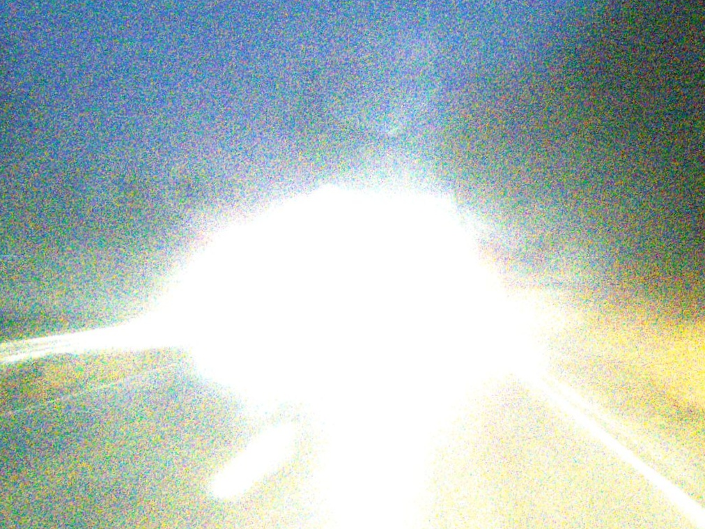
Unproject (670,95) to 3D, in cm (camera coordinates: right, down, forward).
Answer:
(980, -497, 3407)

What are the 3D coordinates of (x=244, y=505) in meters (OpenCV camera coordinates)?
(-0.78, 1.67, 8.26)

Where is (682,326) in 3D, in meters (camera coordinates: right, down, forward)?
(6.06, 1.09, 20.22)

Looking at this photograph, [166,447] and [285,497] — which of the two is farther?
[166,447]

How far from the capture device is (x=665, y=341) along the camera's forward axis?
19524 mm

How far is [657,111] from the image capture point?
34.3 m

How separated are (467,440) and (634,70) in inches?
1047

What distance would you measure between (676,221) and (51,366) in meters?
18.9

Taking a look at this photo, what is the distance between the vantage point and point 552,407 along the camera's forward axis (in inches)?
605

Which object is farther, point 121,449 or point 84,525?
point 121,449

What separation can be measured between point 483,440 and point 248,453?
8.98ft

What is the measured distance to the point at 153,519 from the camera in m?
7.56

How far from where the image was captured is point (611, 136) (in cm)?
3813

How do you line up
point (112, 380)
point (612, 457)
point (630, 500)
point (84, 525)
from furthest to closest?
point (112, 380) → point (612, 457) → point (630, 500) → point (84, 525)

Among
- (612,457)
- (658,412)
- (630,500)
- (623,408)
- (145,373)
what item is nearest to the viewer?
(630,500)

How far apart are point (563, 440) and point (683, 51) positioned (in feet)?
72.8

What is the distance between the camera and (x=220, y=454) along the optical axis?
35.1 feet

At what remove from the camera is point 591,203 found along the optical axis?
48370 millimetres

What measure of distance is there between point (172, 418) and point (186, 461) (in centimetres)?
366

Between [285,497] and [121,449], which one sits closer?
[285,497]

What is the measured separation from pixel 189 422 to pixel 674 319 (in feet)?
40.5

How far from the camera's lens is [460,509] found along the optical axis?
7702 millimetres

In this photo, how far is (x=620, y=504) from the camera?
8096 mm
